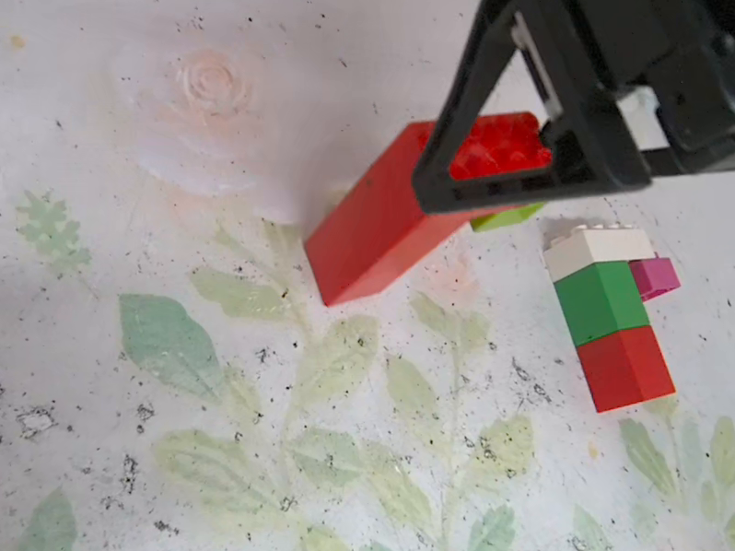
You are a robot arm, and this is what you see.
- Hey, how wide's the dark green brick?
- 4.3 centimetres
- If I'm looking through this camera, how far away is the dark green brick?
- 36.0 centimetres
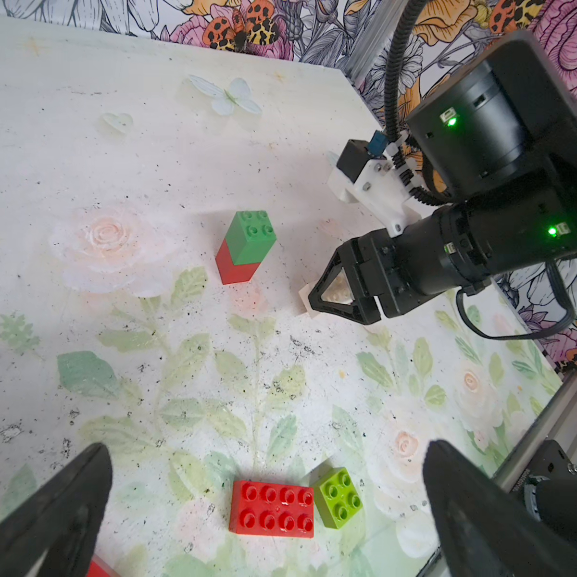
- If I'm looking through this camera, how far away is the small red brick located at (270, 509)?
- 24.8 centimetres
